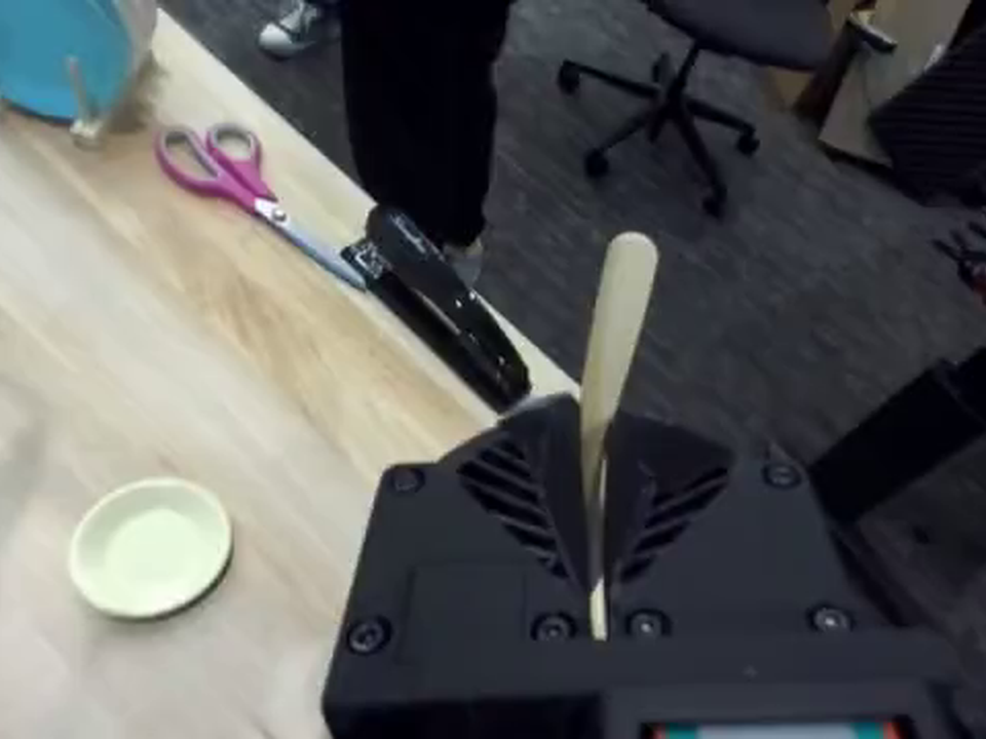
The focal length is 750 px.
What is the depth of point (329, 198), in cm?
62.7
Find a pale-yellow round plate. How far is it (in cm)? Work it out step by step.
Position in the image: (153, 536)
Edges: (149, 479), (149, 616)
Size in pixels = 616 - 479 = 137 px
Physical size ≈ 8.0 cm
Depth = focal length * physical size / size in pixels = 750 * 8.0 / 137 = 43.8 cm
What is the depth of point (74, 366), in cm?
47.6
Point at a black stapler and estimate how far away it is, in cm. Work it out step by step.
Position in the image: (418, 286)
Edges: (365, 228), (523, 397)
Size in pixels = sqrt((523 - 365)^2 + (397 - 228)^2) = 231 px
Physical size ≈ 17.2 cm
Depth = focal length * physical size / size in pixels = 750 * 17.2 / 231 = 55.8 cm
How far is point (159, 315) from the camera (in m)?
0.517
